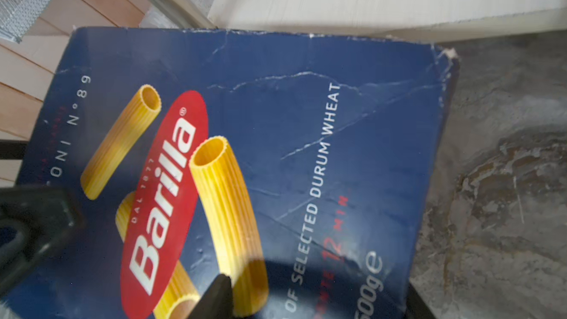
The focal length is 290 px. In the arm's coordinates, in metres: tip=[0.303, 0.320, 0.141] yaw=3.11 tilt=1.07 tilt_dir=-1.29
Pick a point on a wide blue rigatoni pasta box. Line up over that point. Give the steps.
Wide blue rigatoni pasta box: at (240, 153)
Going straight down, the gripper lands at: (297, 288)
Offset right in the picture: about -0.012 m
Offset up in the picture: about 0.041 m
Picture right, in the arm's axes = (cos(yaw), sin(yaw)) = (cos(3.11), sin(3.11)) = (-1.000, 0.032)
Picture up, in the arm's axes = (-sin(yaw), cos(yaw)) = (-0.032, -1.000)
Move = offset right * picture right + offset up * picture up = -0.012 * (-1.000, 0.032) + 0.041 * (-0.032, -1.000) = (0.011, -0.041) m
Target = tip + move = (0.303, 0.320) + (0.011, -0.041) = (0.314, 0.279) m
Distance to move = sqrt(0.011^2 + (-0.041)^2) = 0.042 m
Lined up to begin with (within 0.02 m)? 0.042 >= 0.02, so no
